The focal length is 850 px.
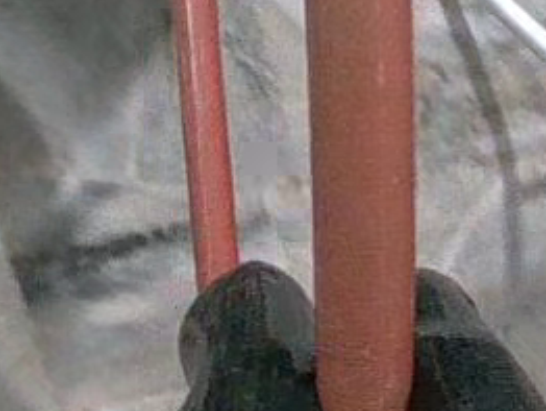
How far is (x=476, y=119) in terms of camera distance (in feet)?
3.155

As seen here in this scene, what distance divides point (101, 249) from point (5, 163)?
0.374 feet

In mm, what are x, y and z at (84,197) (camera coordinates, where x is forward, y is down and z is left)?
(796, -6, 175)

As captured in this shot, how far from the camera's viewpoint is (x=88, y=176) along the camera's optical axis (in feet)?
2.620

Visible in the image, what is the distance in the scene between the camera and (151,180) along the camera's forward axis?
2.693ft

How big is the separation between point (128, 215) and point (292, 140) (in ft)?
0.608

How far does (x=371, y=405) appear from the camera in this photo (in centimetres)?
6.8

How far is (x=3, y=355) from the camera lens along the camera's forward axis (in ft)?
2.499

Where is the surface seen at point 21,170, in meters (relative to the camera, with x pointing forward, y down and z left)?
(0.776, -0.030, 0.226)

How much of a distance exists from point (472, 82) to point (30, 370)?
560 millimetres

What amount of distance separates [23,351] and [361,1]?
0.755m

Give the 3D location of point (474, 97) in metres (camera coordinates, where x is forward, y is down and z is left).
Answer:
(0.962, -0.117, -0.221)

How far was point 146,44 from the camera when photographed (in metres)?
0.824

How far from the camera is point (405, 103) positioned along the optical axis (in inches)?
2.68

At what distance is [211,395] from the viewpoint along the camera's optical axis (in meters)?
0.069

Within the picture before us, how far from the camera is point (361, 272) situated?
67 mm

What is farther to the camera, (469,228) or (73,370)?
(469,228)

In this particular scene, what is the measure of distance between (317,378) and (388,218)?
0.049 ft

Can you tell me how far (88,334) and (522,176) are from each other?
517 millimetres

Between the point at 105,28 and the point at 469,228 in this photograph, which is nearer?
the point at 105,28
